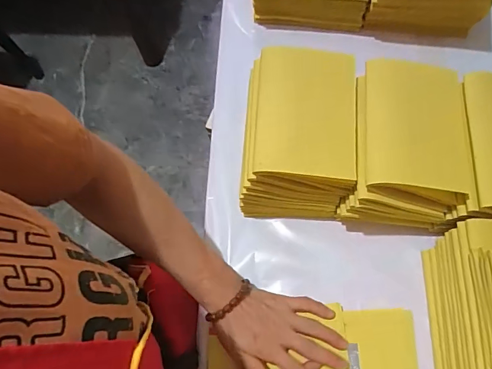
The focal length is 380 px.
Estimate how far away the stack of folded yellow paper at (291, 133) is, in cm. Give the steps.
Edge pixels: (297, 48), (297, 218)
Real size ≈ 20.6 cm
Size in pixels = 218 − 48 = 170 px
Depth = focal length × real size ÷ size in pixels = 380 × 20.6 ÷ 170 = 46.0 cm
